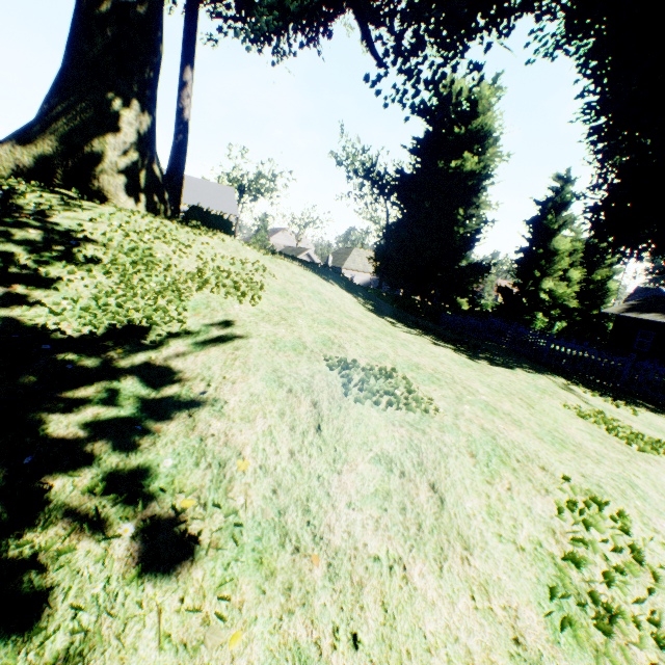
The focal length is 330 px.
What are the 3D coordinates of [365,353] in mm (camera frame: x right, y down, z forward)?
(555, 361, 5637)

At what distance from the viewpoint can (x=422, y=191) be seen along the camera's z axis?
1393 inches

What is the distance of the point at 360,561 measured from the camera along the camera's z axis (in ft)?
7.86

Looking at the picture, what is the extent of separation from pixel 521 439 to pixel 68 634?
4427 millimetres

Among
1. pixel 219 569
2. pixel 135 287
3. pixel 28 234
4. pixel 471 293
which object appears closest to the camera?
pixel 219 569

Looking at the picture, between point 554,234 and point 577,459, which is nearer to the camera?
point 577,459

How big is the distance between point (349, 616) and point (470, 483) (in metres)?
1.64

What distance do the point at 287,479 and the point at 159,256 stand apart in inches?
222

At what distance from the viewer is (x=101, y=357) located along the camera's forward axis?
3967 mm

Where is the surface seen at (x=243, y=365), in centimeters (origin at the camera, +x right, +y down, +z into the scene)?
(-107, 40, 402)

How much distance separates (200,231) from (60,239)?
412 cm

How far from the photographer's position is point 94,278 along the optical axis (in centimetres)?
549

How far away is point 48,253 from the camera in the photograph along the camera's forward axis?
5.70 meters

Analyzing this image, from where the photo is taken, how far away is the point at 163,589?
2014 mm

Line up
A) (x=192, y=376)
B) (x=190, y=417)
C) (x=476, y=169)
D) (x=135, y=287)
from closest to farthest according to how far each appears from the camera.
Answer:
(x=190, y=417) → (x=192, y=376) → (x=135, y=287) → (x=476, y=169)

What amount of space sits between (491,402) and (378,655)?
382 centimetres

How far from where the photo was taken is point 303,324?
6.18 metres

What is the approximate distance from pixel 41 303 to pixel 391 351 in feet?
17.7

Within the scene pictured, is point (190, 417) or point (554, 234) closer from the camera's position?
point (190, 417)

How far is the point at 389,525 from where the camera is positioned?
2.60 metres

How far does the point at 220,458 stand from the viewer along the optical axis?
2.80 meters

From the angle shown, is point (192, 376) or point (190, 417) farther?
point (192, 376)

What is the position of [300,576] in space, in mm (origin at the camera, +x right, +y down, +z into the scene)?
(-220, 1693, 2311)
